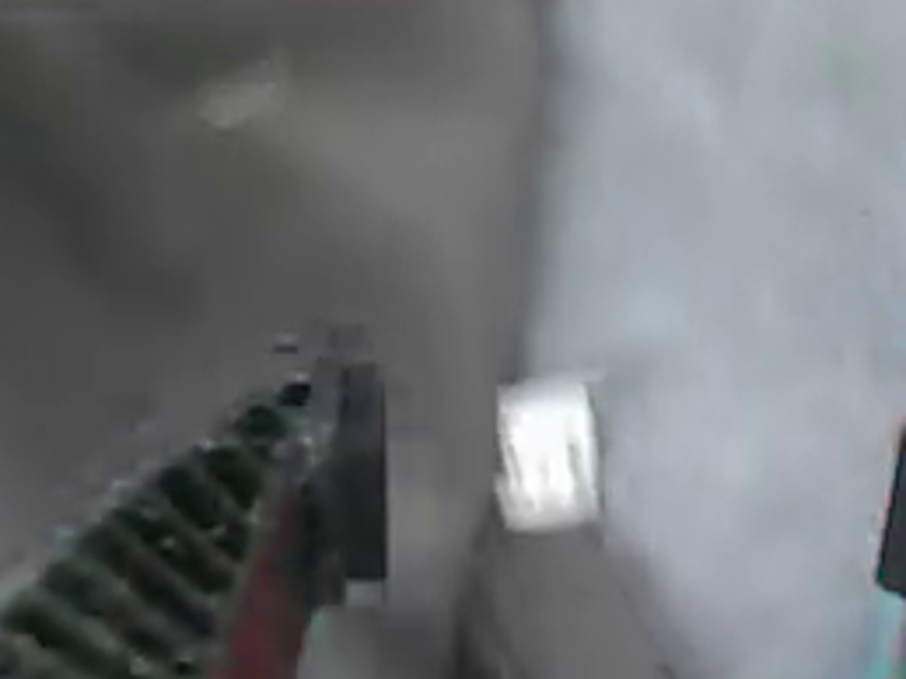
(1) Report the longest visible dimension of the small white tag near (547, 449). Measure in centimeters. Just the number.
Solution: 2.1
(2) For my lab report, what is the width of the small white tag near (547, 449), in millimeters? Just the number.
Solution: 13
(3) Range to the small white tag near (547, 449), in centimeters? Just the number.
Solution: 20.9
